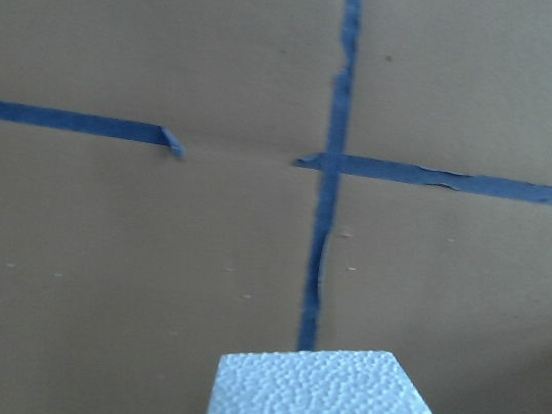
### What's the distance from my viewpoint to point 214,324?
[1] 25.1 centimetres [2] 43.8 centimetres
[1] 25.1 centimetres

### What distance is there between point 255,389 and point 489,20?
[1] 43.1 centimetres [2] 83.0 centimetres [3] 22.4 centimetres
[3] 22.4 centimetres

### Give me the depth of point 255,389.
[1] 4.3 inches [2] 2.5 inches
[1] 4.3 inches

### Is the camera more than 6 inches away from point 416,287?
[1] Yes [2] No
[1] Yes

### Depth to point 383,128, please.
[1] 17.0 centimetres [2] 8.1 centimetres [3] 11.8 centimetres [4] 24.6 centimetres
[4] 24.6 centimetres

